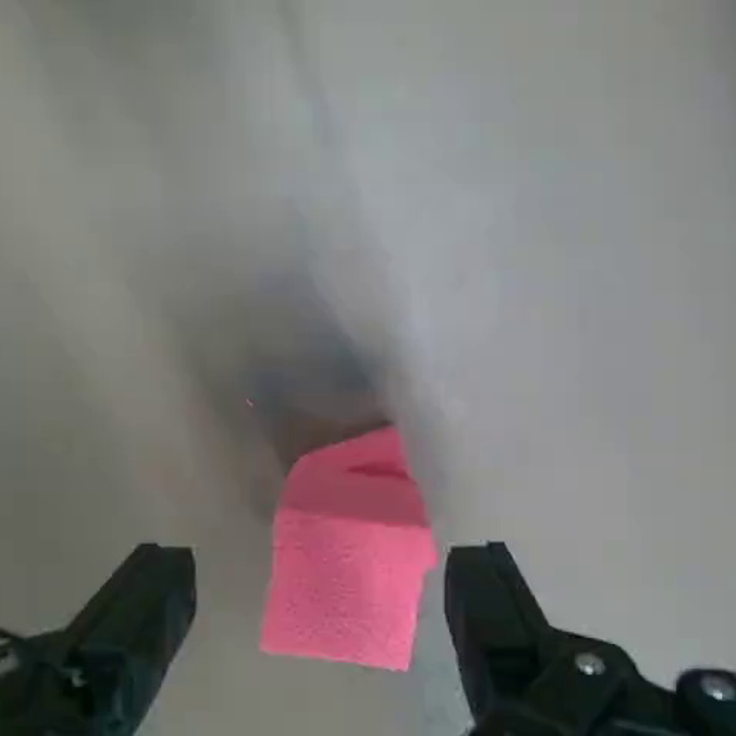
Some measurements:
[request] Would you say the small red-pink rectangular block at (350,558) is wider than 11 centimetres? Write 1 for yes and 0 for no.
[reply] 0
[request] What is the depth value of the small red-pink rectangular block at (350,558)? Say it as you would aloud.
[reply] Twenty-three centimetres
